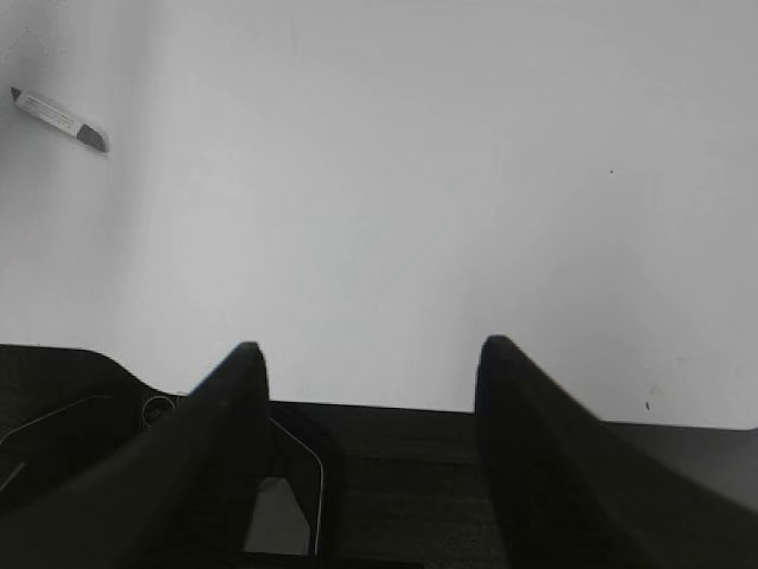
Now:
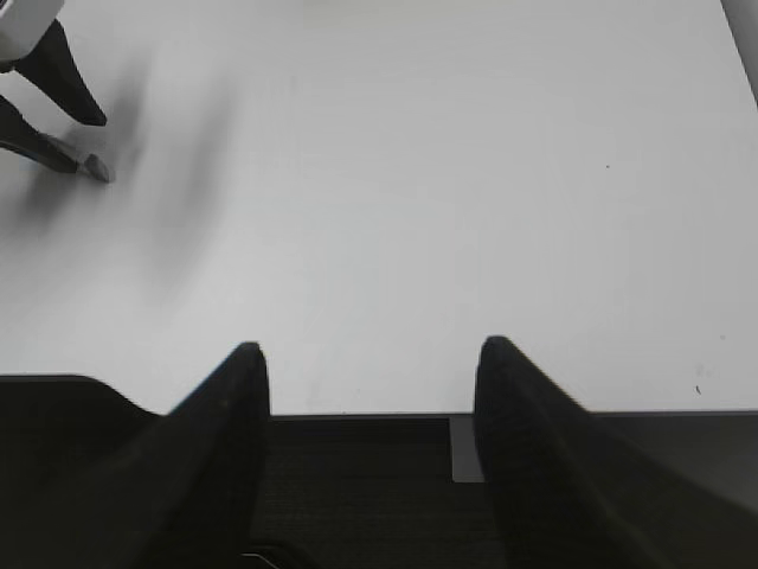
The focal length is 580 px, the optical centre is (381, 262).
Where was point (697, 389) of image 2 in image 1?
[647, 404]
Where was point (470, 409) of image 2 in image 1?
[442, 407]
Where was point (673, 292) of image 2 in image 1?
[647, 310]
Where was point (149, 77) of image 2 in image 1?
[140, 23]
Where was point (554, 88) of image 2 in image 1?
[574, 71]
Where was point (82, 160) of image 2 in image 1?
[75, 130]
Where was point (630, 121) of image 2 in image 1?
[646, 118]
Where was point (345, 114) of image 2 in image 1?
[348, 86]
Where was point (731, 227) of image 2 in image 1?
[719, 246]
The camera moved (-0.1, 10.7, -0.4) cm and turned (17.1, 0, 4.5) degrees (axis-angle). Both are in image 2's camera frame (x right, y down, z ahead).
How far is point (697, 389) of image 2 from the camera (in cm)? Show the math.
Same point in image 1: (647, 404)
Lens distortion: small
Corrected for the turn = (647, 404) rotated by (-17.1, 0, -4.5) degrees = (699, 583)
Parallax in y = 583 - 389 = 194 px
Pixels from centre = 583 - 262 = 321 px
Depth = (focal length * move down - pixels from centre * move ahead) / parallax = (580 * 10.7 - 321 * (-0.4)) / 194 = (6206 - (-128.4)) / 194 = 6334.4 / 194 = 32.7 cm
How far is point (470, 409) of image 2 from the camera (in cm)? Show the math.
Same point in image 1: (442, 407)
Lens distortion: small
Corrected for the turn = (442, 407) rotated by (-17.1, 0, -4.5) degrees = (470, 606)
Parallax in y = 606 - 409 = 197 px
Pixels from centre = 606 - 262 = 344 px
Depth = (focal length * move down - pixels from centre * move ahead) / parallax = (580 * 10.7 - 344 * (-0.4)) / 197 = (6206 - (-137.6)) / 197 = 6343.6 / 197 = 32.2 cm
